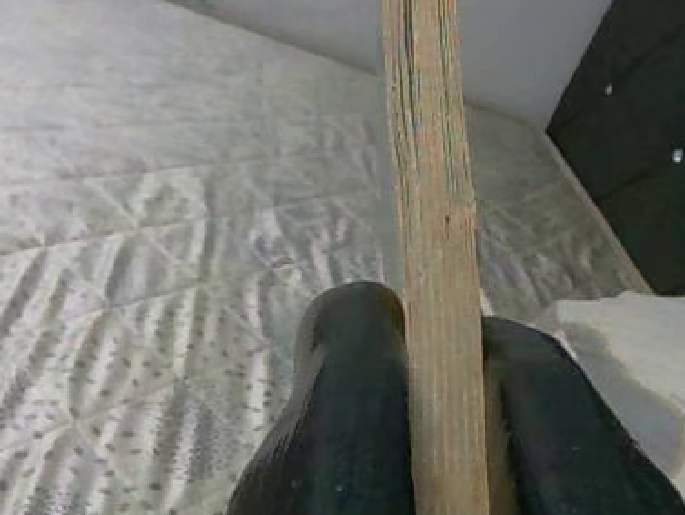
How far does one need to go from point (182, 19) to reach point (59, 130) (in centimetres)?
51.5

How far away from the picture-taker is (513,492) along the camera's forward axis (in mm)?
64

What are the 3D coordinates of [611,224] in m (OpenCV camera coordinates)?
(0.443, -0.054, 1.207)

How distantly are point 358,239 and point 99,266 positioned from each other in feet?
1.052

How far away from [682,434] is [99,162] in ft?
2.137

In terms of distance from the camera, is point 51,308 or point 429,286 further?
point 51,308

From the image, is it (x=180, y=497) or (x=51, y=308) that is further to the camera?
(x=51, y=308)

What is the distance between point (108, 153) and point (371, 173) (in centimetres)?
36.8

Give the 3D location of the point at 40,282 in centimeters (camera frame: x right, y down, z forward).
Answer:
(-25.9, 2.2, 65.1)

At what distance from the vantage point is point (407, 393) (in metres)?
0.072

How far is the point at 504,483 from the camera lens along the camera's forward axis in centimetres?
6.6

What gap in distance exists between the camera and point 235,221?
0.841 meters

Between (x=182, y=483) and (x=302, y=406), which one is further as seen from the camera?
(x=182, y=483)

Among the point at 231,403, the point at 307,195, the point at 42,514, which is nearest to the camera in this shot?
the point at 42,514

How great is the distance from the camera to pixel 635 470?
0.208 feet

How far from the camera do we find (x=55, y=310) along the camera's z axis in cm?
63.0

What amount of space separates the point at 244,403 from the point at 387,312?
0.549m

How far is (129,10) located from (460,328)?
129.2cm

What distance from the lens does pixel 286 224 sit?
87.2 centimetres

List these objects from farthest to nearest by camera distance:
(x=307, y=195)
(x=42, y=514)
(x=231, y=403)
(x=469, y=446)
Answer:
(x=307, y=195) → (x=231, y=403) → (x=42, y=514) → (x=469, y=446)

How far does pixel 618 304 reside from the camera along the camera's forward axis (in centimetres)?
76.8

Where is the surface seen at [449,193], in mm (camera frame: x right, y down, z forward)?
(13, -8, 88)

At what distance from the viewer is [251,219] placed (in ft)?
2.807
